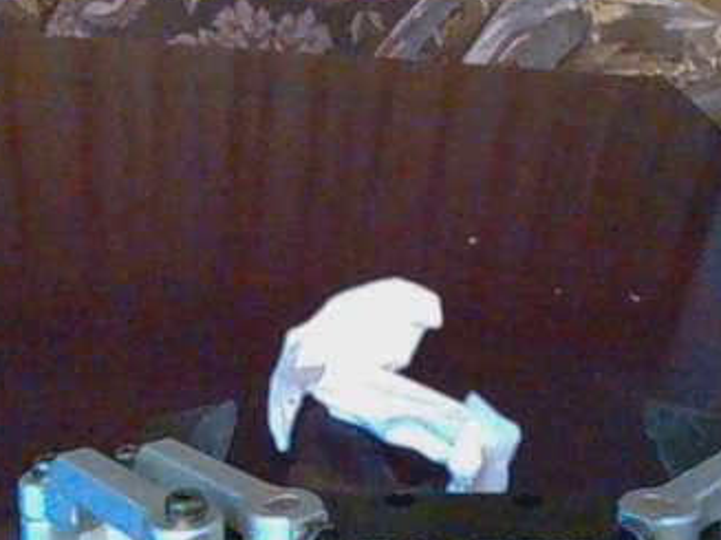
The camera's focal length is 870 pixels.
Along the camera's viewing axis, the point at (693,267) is 349 mm out.
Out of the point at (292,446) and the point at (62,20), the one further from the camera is the point at (62,20).
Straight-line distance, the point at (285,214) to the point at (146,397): 117 mm.
